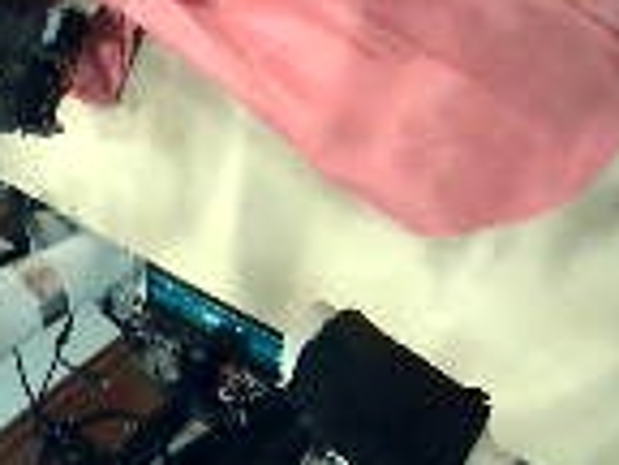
### Is the surface at (105, 243) out past 23 inches from the camera? (Y/N)
N.

### What's the camera depth reading for the surface at (101, 247)?
15.0 inches.

### Measure the surface at (195, 260) to the surface at (101, 247), straight line.
6.8 inches.

### Of the surface at (195, 260) and the surface at (509, 282), which sits deeper in the scene?
The surface at (195, 260).

### distance camera the surface at (341, 200)
9.6 inches.

